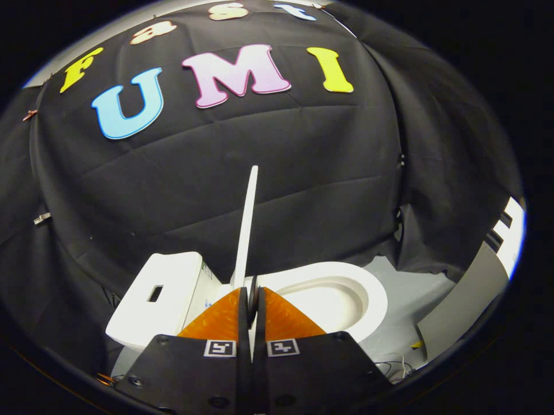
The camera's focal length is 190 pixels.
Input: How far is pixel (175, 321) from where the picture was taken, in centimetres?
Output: 26.3
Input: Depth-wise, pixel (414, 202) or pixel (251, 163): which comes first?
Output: pixel (251, 163)
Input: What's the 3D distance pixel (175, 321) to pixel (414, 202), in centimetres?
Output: 119.2
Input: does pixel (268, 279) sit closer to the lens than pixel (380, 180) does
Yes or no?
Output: yes
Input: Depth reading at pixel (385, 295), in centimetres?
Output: 41.8
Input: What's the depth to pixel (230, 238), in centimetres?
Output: 77.0
